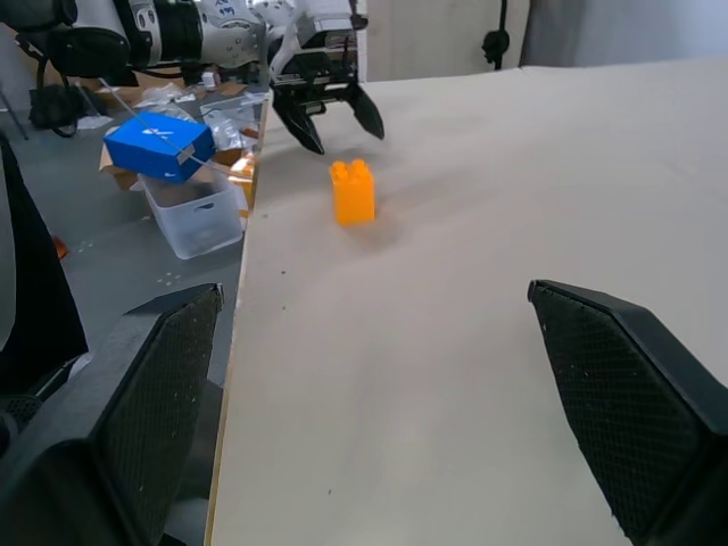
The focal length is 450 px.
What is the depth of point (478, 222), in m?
0.344
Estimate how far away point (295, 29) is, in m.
0.382
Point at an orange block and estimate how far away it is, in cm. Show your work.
Position in the image: (353, 181)
Edges: (350, 165), (357, 222)
Apparent size = √((357 − 350)² + (222 − 165)²) = 57 px
Real size ≈ 4.4 cm
Distance = focal length × real size ÷ apparent size = 450 × 4.4 ÷ 57 = 34.7 cm
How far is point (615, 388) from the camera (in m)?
0.071
